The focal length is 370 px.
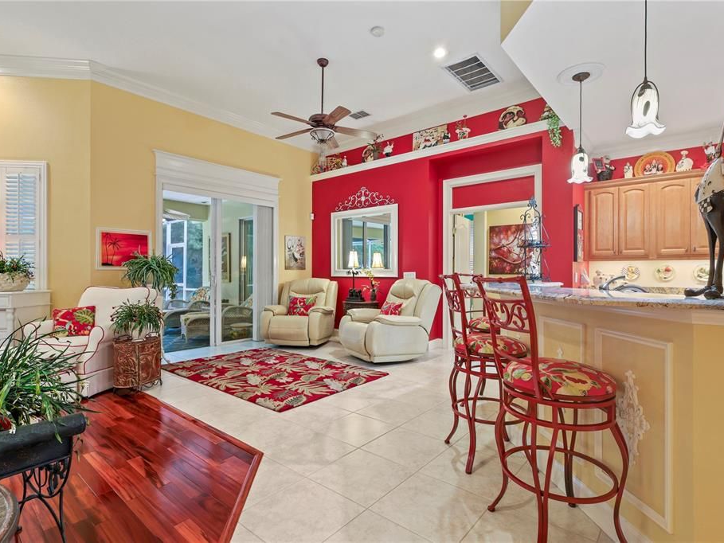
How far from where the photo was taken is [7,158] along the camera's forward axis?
4.16 m

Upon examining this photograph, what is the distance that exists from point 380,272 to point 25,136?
4.66m

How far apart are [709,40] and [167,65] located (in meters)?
5.13

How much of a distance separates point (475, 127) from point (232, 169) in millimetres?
3621

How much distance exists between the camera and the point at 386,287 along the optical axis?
5974mm

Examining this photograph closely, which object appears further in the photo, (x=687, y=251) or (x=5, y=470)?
(x=687, y=251)

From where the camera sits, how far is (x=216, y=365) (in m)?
4.78

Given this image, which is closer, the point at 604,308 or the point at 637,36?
the point at 604,308

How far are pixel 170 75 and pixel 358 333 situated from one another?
3.92 m

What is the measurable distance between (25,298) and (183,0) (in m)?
3.30

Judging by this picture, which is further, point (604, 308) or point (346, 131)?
point (346, 131)

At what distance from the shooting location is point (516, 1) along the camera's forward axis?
8.58 ft

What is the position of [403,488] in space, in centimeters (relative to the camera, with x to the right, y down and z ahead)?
(24, 122, 208)

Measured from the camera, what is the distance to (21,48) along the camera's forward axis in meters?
4.01

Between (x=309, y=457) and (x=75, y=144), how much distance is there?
14.2 feet

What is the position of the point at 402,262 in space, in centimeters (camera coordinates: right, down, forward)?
(64, -14, 578)

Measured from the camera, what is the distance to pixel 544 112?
14.5 feet

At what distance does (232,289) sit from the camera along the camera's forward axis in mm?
6086

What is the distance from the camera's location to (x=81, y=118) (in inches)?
170

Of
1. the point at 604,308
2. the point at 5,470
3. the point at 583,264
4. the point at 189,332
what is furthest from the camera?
the point at 189,332

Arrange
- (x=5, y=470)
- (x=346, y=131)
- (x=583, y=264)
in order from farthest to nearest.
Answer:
(x=583, y=264)
(x=346, y=131)
(x=5, y=470)

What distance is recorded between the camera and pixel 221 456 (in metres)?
2.51

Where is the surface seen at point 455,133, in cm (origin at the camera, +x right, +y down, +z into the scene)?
(134, -196, 524)
